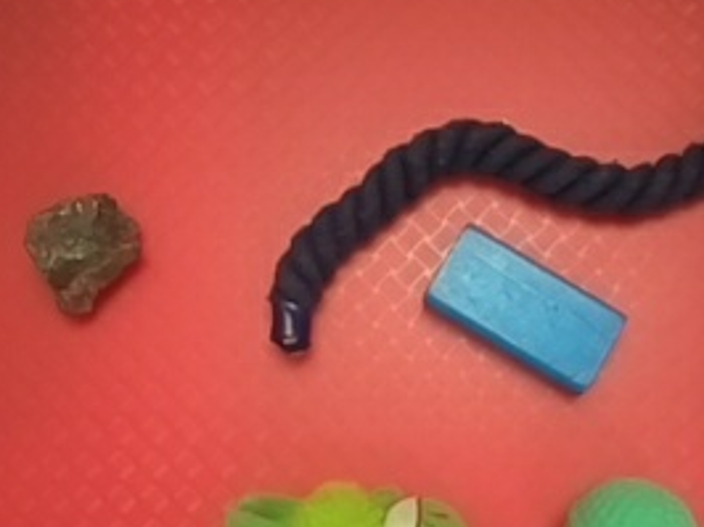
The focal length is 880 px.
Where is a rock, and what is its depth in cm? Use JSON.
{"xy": [80, 252], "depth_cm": 26.7}
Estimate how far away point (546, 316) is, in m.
0.28
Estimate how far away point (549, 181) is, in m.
0.28
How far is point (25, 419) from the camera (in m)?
0.28
